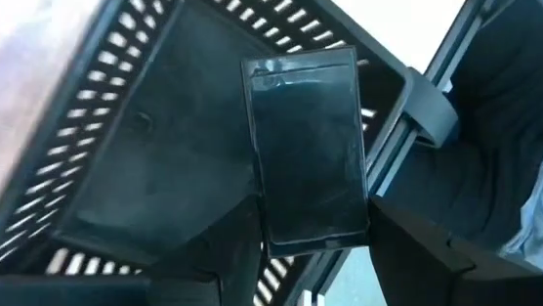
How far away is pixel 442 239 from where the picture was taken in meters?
0.070

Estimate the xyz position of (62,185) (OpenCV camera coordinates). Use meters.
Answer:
(-0.086, 0.013, 0.134)

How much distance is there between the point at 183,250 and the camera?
0.068 meters

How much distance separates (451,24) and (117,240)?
0.812 ft

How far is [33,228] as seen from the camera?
129 millimetres

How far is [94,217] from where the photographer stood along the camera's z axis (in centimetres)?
15.7

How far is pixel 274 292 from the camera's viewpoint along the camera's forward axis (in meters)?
0.157

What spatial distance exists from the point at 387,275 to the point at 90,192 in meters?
0.137

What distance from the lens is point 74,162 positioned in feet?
0.440

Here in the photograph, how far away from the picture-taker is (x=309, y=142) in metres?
0.101

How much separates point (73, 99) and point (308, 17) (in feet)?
0.300

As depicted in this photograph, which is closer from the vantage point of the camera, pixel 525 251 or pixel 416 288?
pixel 416 288

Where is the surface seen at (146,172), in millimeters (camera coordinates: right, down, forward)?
(-63, 10, 162)

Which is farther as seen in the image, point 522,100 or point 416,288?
point 522,100

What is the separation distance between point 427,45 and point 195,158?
0.169m

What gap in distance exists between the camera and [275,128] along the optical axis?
0.332 ft

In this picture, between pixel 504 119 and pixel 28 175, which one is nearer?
pixel 28 175

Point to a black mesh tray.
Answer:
(121, 171)
